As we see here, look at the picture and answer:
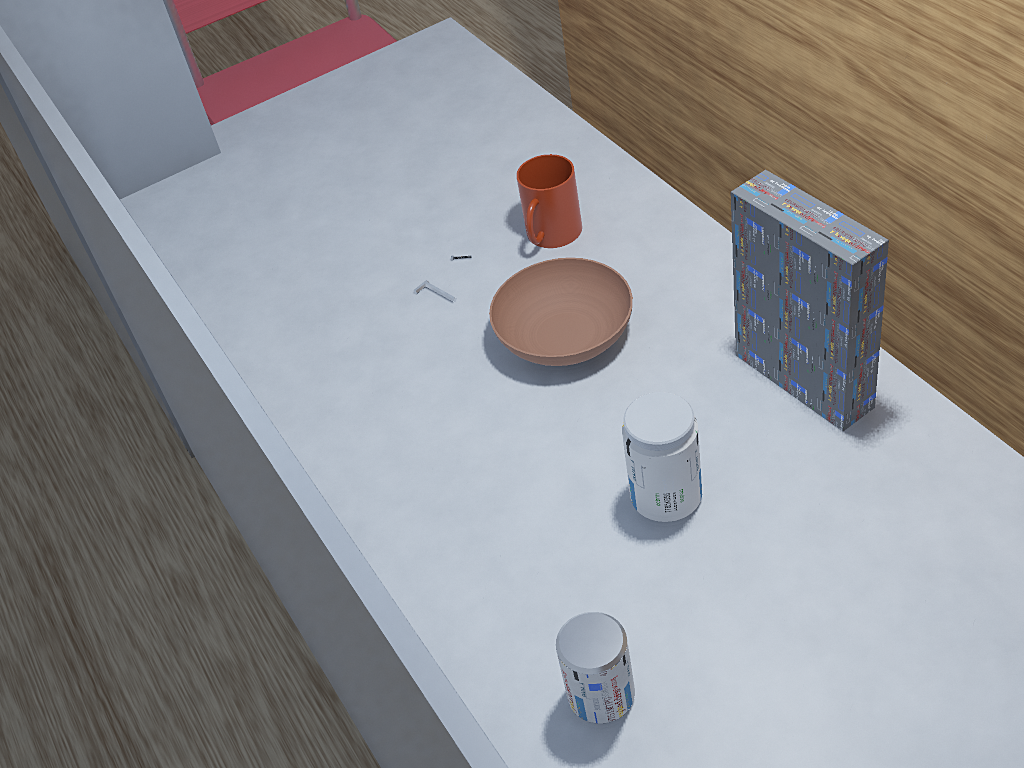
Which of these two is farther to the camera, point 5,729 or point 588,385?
point 5,729

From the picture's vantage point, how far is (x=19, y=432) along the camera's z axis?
2.724 meters

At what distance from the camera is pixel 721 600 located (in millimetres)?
1443

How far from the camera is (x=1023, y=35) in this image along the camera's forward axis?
1.530 m

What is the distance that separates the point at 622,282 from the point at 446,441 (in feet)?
1.095

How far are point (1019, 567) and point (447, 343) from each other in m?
0.807

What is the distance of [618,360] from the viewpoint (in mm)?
1729

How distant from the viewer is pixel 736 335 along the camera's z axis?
1.672 m

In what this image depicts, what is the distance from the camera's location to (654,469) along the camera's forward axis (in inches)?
57.27

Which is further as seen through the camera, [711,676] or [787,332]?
[787,332]

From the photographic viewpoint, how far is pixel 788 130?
206.2cm

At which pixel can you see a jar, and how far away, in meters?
[662, 456], 1.437 meters

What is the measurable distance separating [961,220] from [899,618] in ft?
2.186

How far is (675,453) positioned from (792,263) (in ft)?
0.867

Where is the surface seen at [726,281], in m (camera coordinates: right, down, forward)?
(0.305, -0.146, 1.805)

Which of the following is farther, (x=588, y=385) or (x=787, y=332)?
(x=588, y=385)

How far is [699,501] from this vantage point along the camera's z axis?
1.532 m

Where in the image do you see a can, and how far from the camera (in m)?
[596,667], 1.282 m

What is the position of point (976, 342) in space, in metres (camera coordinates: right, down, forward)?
(0.695, -0.062, 1.900)
